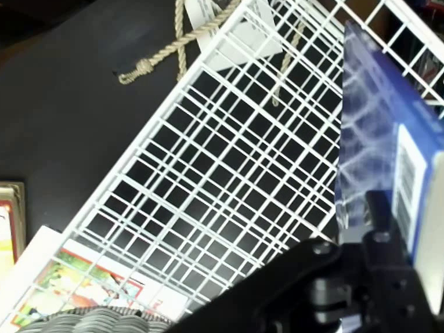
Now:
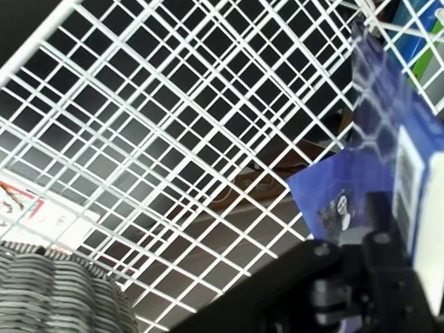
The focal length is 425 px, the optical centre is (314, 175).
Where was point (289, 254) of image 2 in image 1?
on the gripper
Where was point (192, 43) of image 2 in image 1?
[260, 143]
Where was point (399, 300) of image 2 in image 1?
on the gripper
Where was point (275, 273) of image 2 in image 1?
on the gripper
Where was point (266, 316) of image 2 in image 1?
on the gripper
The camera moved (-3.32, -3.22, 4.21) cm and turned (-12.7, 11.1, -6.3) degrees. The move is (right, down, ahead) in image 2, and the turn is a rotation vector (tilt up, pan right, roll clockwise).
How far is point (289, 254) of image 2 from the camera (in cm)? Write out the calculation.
Match in image 1: it moves with the camera, so can't triangulate
Depth ≈ 11.8 cm
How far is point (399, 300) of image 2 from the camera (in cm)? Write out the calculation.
Match in image 1: it moves with the camera, so can't triangulate
Depth ≈ 9.2 cm
